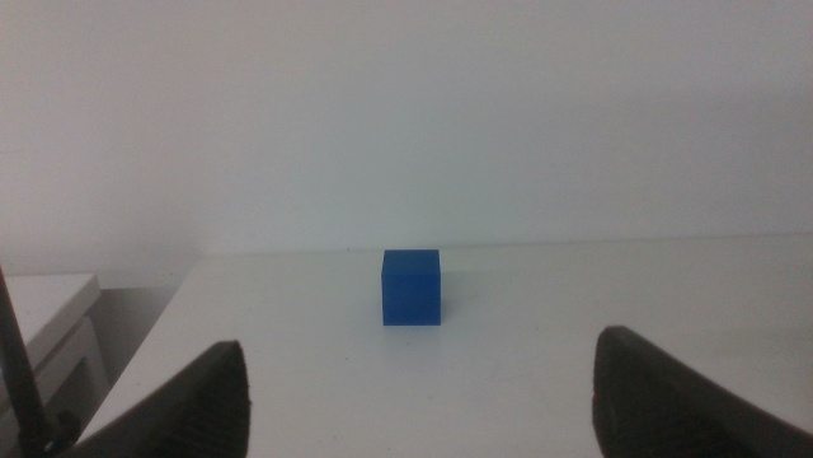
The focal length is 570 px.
gap fingertips the blue cube at pixel <412, 286> - 36.8 cm.
